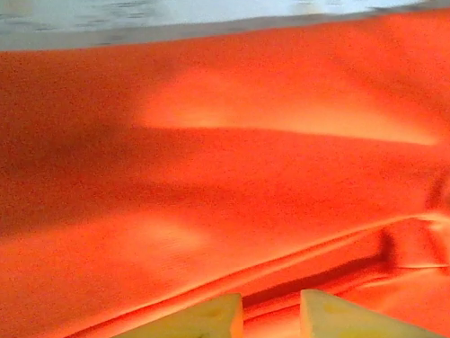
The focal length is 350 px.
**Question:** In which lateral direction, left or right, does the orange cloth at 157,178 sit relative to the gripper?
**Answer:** left

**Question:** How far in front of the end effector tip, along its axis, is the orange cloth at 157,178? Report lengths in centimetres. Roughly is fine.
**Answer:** 7 centimetres

